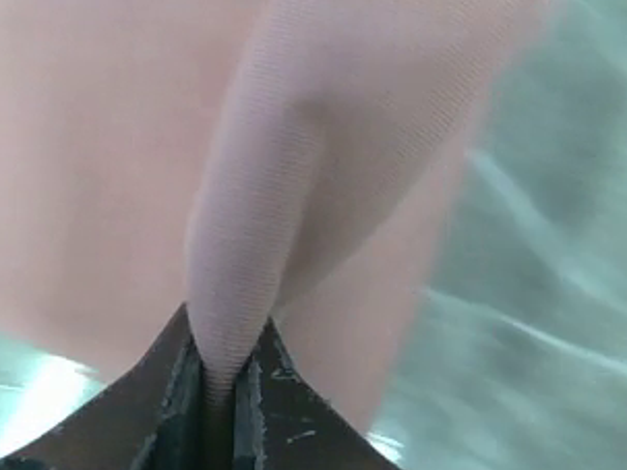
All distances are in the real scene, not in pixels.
Question: how far between pixel x=522, y=317 and pixel x=402, y=311
Roughly is fine. Say it as you would aloud.
Answer: Three centimetres

Question: Say how far pixel x=530, y=373 is from pixel x=383, y=373. Roughly is fine. Say it as you would aloud.
Answer: Four centimetres

Question: Estimate how far from the lens pixel x=383, y=373 is. Roughly is fine. Say it as you would aloud.
Answer: Twenty-three centimetres

Question: how far away is pixel x=402, y=311 from the camera in this shot
Roughly is fine. Say it as you would aloud.
Answer: Twenty-three centimetres

Question: Which has the larger depth value, pixel x=522, y=317 or pixel x=236, y=404?
Answer: Pixel x=522, y=317

